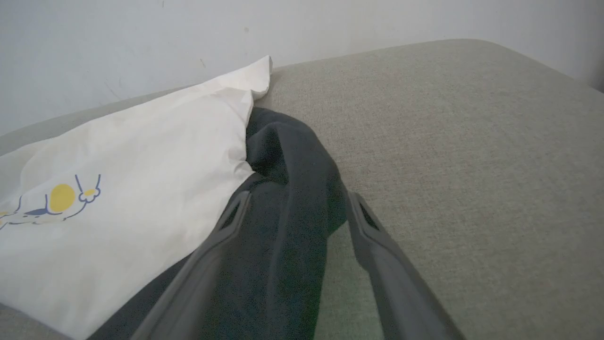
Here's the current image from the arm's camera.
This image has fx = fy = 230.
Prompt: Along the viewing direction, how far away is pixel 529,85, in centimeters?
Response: 23.5

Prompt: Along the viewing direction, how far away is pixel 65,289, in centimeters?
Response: 12.0

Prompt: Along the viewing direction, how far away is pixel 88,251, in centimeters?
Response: 13.4

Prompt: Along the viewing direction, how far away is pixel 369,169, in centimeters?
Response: 17.7

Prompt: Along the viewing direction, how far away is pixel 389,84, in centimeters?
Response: 26.5

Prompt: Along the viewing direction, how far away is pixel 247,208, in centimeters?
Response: 9.2

